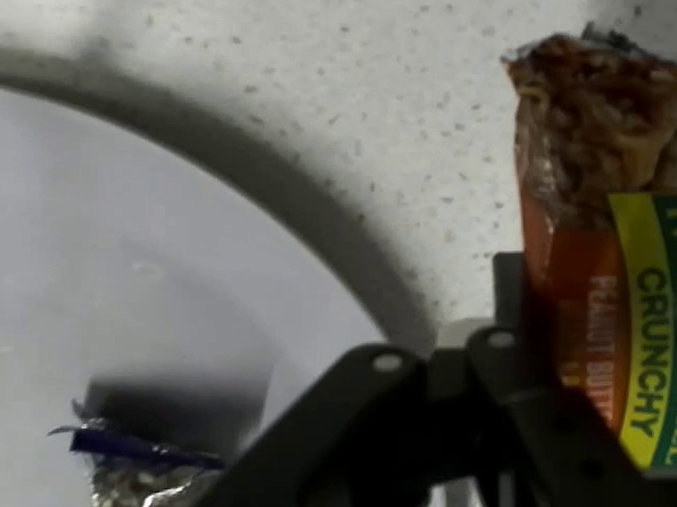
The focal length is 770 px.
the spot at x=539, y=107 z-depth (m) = 0.127
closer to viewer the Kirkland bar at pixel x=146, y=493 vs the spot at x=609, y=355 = spot at x=609, y=355
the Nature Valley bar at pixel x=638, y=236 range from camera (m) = 0.129
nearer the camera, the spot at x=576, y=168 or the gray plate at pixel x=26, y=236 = spot at x=576, y=168
